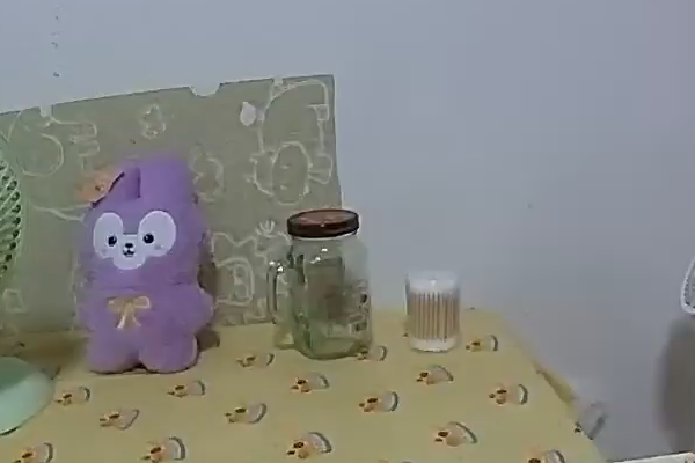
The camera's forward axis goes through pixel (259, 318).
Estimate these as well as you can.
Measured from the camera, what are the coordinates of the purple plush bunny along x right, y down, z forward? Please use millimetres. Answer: (-115, -38, 718)
